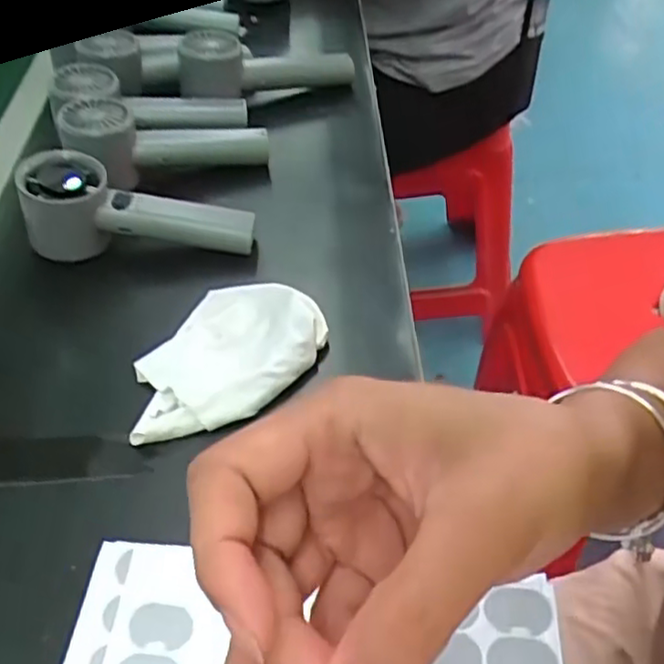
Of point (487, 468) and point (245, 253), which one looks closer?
point (487, 468)

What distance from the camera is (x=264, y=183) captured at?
1.986ft

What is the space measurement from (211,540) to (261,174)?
48.5 centimetres

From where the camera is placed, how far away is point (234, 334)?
43.5 cm

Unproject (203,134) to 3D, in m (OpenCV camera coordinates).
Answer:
(-0.107, -0.165, 0.579)

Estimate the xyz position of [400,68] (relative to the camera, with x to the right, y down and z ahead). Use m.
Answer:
(0.115, -0.439, 1.159)

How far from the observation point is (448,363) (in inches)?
55.78

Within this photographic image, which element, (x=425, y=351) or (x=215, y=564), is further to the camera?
(x=425, y=351)

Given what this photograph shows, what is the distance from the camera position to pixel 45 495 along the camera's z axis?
0.369 metres

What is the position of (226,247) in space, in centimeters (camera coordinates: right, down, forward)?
(-7.7, -6.2, 50.7)

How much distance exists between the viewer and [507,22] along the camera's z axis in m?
0.933

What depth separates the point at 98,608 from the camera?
0.328 metres

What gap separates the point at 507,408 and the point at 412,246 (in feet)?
5.162

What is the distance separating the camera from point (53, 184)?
50.3cm

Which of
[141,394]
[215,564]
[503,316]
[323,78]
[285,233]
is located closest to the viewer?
[215,564]

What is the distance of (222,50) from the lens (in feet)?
2.179

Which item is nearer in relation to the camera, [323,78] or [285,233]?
[285,233]

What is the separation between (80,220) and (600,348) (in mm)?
780

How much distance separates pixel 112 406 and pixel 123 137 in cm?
24.2

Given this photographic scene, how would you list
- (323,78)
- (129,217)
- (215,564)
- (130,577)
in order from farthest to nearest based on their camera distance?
(323,78), (129,217), (130,577), (215,564)

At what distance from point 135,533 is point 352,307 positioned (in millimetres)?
204

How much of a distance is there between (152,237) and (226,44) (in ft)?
0.869

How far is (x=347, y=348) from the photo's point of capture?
45.3cm
